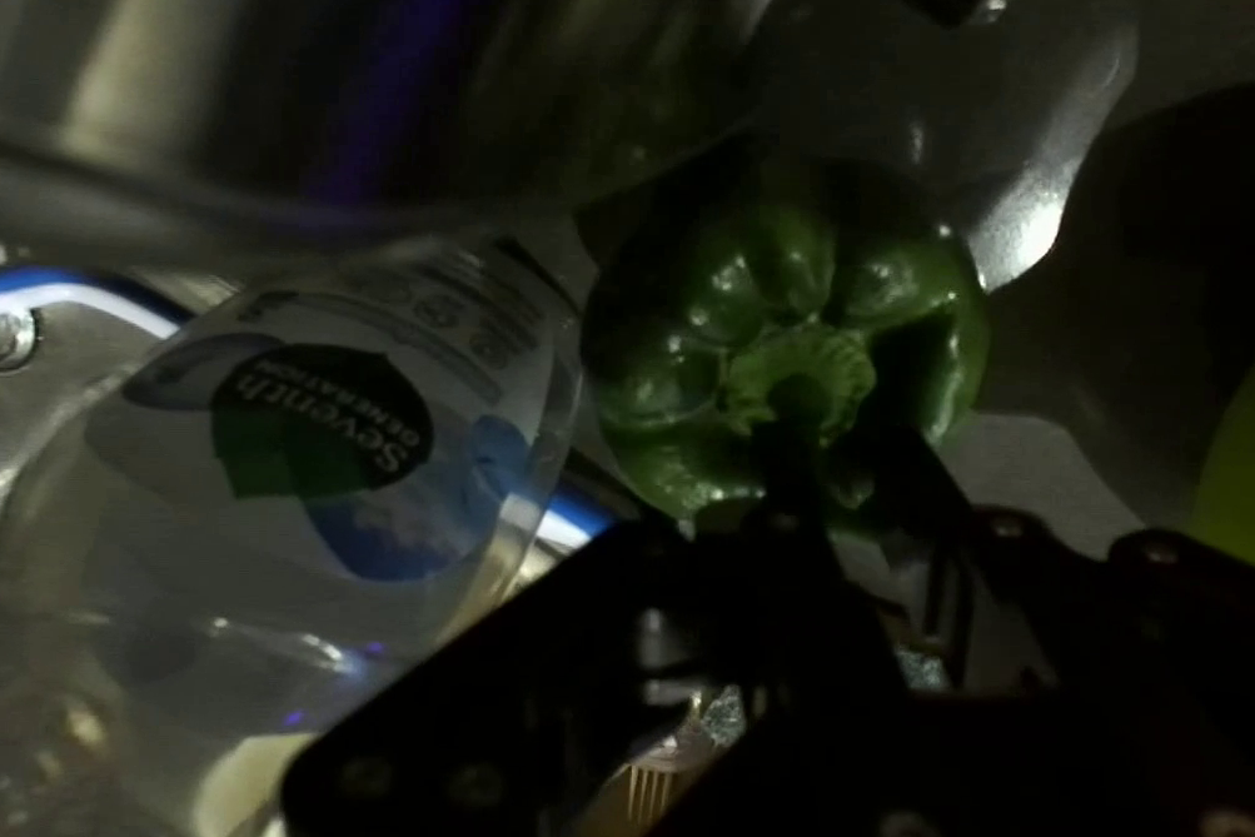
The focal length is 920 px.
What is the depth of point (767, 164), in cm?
16.7
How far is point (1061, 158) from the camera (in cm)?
22.6
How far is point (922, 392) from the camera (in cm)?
17.2
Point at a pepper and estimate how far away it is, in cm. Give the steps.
Pixel: (787, 299)
Endpoints: (582, 340), (987, 325)
Size in the image = √((987 - 582)² + (340 - 325)²) = 405 px
Real size ≈ 7.6 cm
Depth = focal length × real size / size in the image = 920 × 7.6 / 405 = 17.3 cm
